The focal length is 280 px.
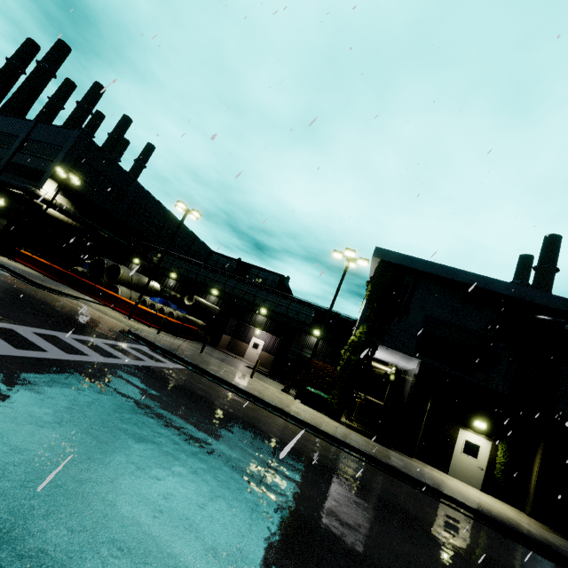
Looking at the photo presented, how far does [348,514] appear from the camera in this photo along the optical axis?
20.7ft

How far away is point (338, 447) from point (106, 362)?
930cm

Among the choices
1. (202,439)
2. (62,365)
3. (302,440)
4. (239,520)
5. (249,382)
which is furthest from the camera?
(249,382)

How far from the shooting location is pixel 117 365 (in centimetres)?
977

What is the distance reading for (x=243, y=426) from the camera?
9.13m

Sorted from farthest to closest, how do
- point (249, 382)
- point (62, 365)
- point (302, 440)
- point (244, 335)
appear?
point (244, 335)
point (249, 382)
point (302, 440)
point (62, 365)

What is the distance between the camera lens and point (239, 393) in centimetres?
1323

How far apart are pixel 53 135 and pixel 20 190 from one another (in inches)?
332

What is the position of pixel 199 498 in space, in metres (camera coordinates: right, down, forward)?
(-1.38, 3.50, 4.64)

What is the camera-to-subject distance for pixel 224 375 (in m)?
14.9

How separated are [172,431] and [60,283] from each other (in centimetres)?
2499

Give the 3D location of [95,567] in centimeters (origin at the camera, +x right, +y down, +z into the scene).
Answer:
(-190, 286, 287)

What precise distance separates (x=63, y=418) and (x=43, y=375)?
80.3 inches

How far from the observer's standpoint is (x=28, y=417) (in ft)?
15.7

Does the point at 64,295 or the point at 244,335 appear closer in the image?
the point at 64,295

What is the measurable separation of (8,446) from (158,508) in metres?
2.25

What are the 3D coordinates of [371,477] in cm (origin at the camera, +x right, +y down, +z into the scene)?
(298, 658, 969)

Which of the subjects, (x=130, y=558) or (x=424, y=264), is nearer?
(x=130, y=558)

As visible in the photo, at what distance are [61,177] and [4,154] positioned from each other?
9.66 m

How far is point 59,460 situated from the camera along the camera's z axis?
4.13 meters

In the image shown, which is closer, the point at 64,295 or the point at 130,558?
the point at 130,558

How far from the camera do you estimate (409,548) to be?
235 inches

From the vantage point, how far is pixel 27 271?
76.3 feet
